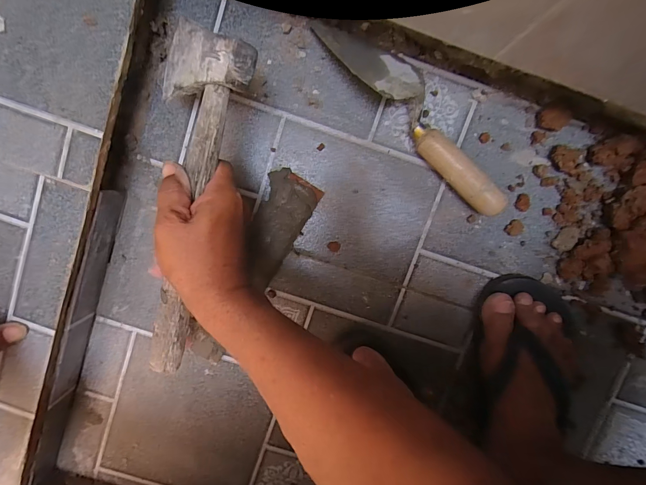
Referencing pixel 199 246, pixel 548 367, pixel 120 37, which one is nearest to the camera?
pixel 199 246

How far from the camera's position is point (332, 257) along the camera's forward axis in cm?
41.4

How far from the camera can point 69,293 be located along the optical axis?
0.36m

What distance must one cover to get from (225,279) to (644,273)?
44.8 cm

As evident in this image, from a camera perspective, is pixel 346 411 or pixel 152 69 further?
pixel 152 69

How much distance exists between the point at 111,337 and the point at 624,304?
637 mm

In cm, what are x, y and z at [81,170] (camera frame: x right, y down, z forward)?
(-23.9, -7.2, 33.8)

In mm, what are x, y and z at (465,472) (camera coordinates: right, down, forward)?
(93, 151, 223)

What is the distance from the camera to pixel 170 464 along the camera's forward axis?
449 mm

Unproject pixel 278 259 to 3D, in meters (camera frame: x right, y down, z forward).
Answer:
(-0.052, 0.020, 0.399)

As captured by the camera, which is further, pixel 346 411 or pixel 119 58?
pixel 119 58

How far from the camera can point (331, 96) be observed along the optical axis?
387mm

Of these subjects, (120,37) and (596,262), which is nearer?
(120,37)

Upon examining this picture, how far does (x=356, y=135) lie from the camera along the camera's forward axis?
394 mm

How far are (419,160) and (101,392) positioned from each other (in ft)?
1.60

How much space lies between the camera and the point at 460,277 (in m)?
0.41

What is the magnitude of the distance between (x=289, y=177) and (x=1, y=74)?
11.45 inches

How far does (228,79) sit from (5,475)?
1.622 ft

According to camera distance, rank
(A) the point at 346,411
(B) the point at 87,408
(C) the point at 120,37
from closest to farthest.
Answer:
(A) the point at 346,411 → (C) the point at 120,37 → (B) the point at 87,408

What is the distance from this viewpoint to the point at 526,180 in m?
0.40

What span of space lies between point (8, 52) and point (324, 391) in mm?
424

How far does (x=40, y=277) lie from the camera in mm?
354

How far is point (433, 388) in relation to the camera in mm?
426
